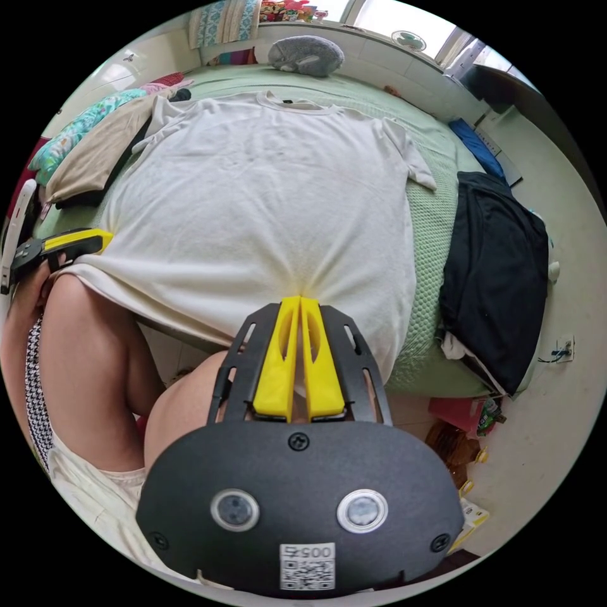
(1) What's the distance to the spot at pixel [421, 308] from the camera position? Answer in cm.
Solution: 17.1 cm
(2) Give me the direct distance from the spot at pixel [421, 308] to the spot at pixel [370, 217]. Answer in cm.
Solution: 11.6 cm
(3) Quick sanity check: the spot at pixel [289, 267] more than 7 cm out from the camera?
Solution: yes
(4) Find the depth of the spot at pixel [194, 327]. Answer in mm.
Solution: 149 mm
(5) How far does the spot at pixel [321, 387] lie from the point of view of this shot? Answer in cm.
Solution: 6.7 cm
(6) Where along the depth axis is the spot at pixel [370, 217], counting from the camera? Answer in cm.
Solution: 17.8 cm
